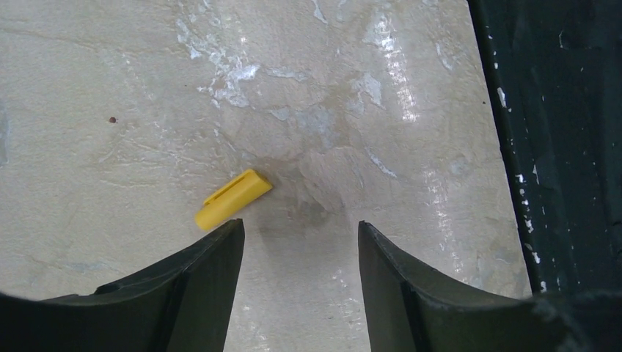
Input: How wide is the yellow cap where the fingers would close on it (millimeters)? Number only.
Output: 15
Input: Estimate the actual length of the yellow cap. Answer in millimeters. Number only.
Output: 44
Input: The yellow cap — depth (millimeters)? Number only.
Output: 158
